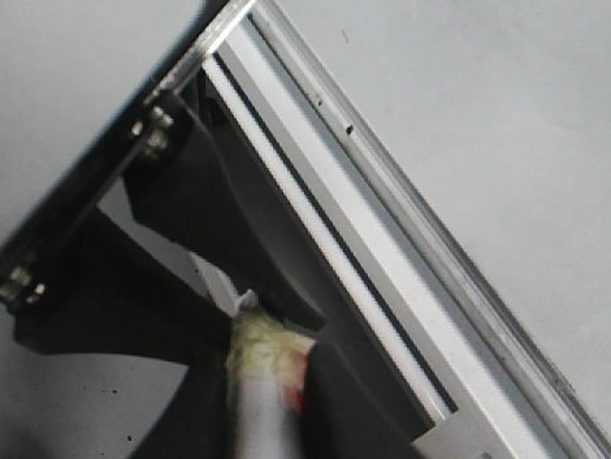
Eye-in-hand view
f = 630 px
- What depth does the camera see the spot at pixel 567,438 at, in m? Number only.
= 0.224
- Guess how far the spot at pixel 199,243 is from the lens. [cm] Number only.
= 14.4
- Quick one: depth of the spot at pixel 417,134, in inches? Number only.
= 9.3
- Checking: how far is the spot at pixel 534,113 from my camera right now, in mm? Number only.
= 184
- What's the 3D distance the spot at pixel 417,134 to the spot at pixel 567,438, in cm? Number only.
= 11.7
